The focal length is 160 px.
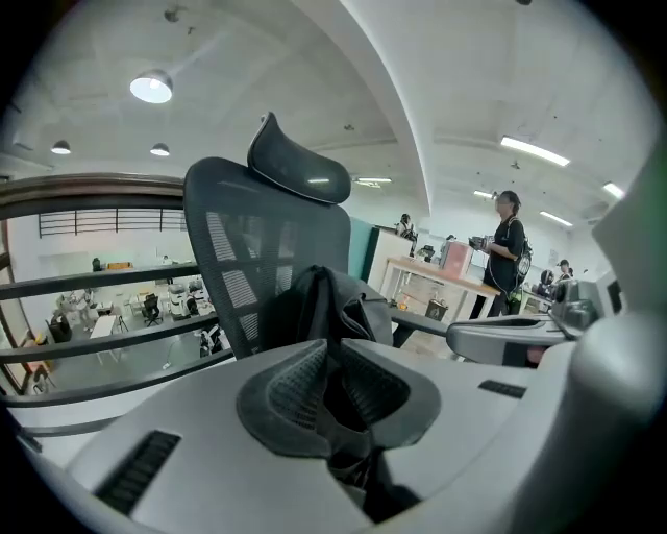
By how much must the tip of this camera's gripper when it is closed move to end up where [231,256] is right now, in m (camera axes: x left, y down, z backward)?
(0.164, -0.066, -0.114)

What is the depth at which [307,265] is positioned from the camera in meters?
0.399

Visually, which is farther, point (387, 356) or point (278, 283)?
point (278, 283)

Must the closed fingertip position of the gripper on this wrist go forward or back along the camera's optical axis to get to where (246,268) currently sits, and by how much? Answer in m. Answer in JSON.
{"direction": "forward", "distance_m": 0.137}

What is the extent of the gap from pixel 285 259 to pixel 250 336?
168 millimetres

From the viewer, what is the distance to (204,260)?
0.608 feet

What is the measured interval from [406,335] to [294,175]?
0.625 m

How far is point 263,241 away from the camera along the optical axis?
0.281m

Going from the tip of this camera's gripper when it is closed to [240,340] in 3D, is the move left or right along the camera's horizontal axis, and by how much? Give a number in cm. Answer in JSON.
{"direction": "left", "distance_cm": 15.8}

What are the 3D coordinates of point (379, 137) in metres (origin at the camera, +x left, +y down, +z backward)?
(-1.084, -2.846, -2.884)

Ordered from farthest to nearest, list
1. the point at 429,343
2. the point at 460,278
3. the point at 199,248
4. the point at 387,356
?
1. the point at 429,343
2. the point at 460,278
3. the point at 199,248
4. the point at 387,356

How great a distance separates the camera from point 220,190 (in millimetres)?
200

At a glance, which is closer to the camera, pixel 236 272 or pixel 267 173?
pixel 236 272

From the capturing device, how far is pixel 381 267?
1.333 metres

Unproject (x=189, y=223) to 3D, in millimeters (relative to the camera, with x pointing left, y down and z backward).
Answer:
(188, -53, -163)

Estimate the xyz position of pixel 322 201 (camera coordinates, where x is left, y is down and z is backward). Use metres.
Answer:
(0.026, -0.185, -0.449)

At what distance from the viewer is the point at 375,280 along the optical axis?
1294 millimetres

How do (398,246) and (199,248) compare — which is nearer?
(199,248)

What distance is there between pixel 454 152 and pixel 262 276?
176.51 inches

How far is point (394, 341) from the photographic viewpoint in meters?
0.536

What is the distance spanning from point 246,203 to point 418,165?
2.650 metres

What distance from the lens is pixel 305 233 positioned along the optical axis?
395 mm

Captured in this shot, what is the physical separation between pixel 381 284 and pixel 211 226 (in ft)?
4.812

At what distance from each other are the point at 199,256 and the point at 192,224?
4.4 centimetres

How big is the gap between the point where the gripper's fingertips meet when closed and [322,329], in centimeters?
10.7

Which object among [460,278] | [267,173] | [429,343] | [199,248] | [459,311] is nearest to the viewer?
[199,248]

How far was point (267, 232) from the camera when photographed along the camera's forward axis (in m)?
0.290
